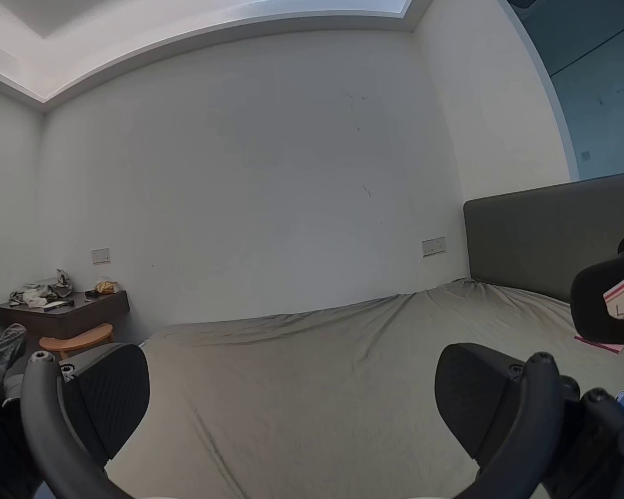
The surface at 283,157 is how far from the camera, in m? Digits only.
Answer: 1.393
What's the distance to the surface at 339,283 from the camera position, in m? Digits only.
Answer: 1.474
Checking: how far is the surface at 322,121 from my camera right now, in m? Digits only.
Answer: 1.393
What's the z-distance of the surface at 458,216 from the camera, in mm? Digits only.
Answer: 1501
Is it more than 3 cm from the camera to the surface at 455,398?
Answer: yes
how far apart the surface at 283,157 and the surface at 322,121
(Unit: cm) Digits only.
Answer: 33.1
